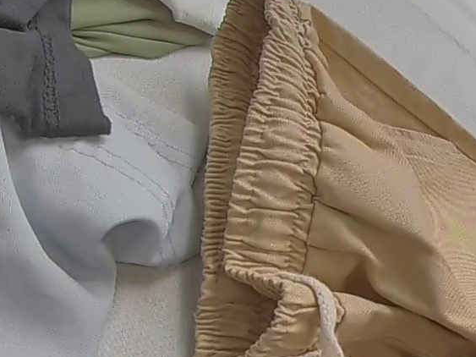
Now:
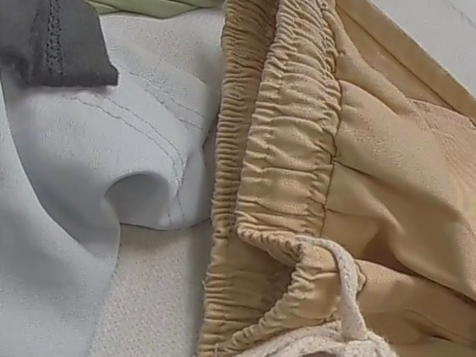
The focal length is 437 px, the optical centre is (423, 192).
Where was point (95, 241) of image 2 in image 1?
[93, 280]
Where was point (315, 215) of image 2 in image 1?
[297, 251]
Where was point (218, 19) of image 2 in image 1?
[206, 58]
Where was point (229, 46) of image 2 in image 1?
[216, 88]
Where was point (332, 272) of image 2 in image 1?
[312, 307]
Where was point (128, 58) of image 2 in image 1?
[119, 103]
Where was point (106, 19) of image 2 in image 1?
[99, 63]
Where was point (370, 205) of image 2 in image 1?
[349, 242]
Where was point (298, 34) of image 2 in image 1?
[280, 79]
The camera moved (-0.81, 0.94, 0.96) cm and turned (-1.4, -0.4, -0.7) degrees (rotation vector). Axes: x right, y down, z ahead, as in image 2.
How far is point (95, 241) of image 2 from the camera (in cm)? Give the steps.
Match in image 1: (93, 280)
Lens distortion: too large to triangulate
Estimated depth ≈ 10.3 cm
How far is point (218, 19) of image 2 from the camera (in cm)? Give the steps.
Match in image 1: (206, 58)
Lens distortion: too large to triangulate
Estimated depth ≈ 19.8 cm
